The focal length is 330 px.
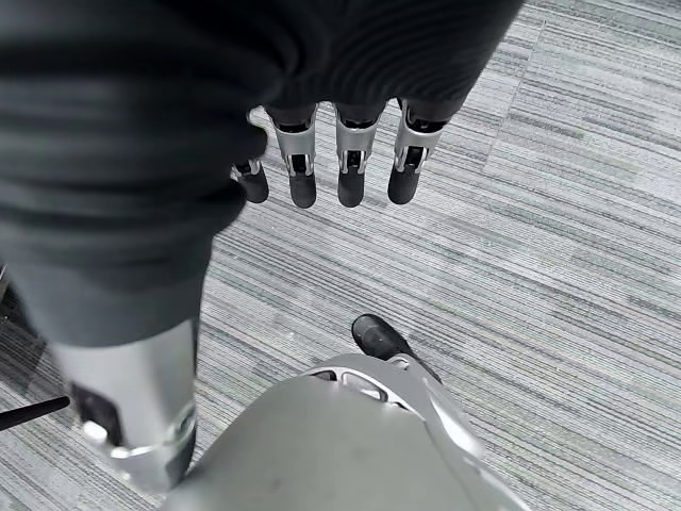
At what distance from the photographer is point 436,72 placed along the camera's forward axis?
0.277ft

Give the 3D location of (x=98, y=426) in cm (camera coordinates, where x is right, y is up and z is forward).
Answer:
(-4.5, -3.1, 6.8)

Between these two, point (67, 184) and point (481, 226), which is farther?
point (481, 226)

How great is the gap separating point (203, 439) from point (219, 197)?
671mm

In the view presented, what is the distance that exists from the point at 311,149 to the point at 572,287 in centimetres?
54.9

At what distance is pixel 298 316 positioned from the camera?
1.989 ft

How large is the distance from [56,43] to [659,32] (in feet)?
2.83

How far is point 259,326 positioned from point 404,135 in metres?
0.52

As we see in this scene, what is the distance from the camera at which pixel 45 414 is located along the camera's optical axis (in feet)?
2.10

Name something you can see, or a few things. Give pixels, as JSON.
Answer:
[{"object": "grey floor", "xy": [552, 244]}]

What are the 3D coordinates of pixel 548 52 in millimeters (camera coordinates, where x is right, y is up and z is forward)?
(383, 374, 574)

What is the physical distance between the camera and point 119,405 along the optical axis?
0.216 ft

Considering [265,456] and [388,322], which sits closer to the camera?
[265,456]

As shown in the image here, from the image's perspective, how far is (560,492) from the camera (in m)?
0.51

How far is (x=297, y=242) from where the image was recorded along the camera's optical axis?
620 millimetres

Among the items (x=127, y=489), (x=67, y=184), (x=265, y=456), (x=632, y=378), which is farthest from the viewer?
(x=127, y=489)

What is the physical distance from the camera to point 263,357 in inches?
24.05

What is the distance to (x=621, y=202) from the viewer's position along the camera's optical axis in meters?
0.53
